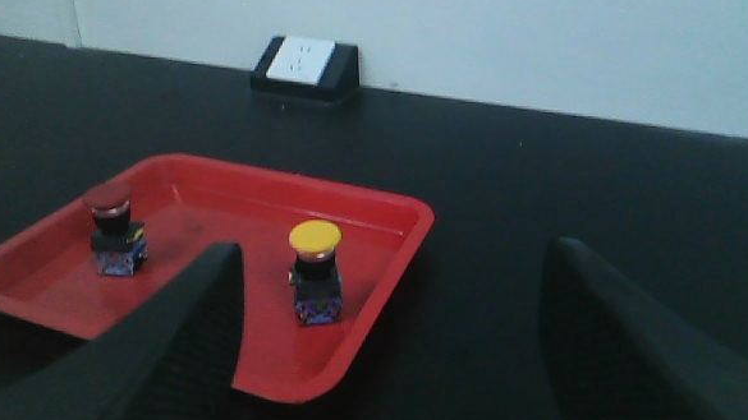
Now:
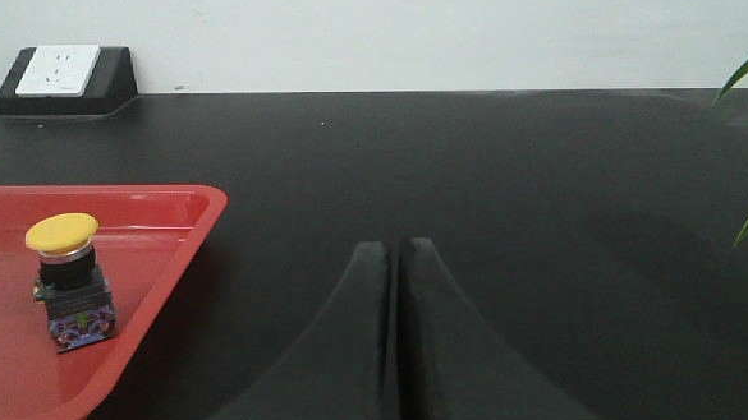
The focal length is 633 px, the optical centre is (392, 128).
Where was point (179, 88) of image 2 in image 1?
[394, 85]
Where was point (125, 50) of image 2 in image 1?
[355, 48]
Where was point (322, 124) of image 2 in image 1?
[521, 143]
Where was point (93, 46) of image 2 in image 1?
[330, 42]
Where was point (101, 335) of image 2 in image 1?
[331, 318]
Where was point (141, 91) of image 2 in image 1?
[361, 83]
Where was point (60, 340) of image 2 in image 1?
[301, 316]
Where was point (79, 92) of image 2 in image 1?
[316, 82]
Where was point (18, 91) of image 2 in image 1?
[268, 74]
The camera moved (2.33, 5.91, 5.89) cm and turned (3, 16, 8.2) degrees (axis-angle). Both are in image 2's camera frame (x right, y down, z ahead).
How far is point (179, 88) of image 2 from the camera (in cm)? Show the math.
In image 1: (394, 85)
Lens distortion: small
Without the rotation = (394, 85) rotated by (-3, -16, -8.2) degrees = (209, 130)
Parallax in y = 130 - 88 = 42 px
Pixels from centre = 130 - 128 = 2 px
Depth = (focal length * move down - pixels from centre * move ahead) / parallax = (633 * 5.91 - 2 * 5.89) / 42 = (3741.03 - 11.78) / 42 = 3729.25 / 42 = 88.8 cm
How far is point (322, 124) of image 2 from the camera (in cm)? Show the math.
In image 1: (521, 143)
Lens distortion: small
Without the rotation = (521, 143) rotated by (-3, -16, -8.2) degrees = (346, 170)
Parallax in y = 170 - 124 = 46 px
Pixels from centre = 170 - 128 = 42 px
Depth = (focal length * move down - pixels from centre * move ahead) / parallax = (633 * 5.91 - 42 * 5.89) / 46 = (3741.03 - 247.38) / 46 = 3493.65 / 46 = 75.9 cm
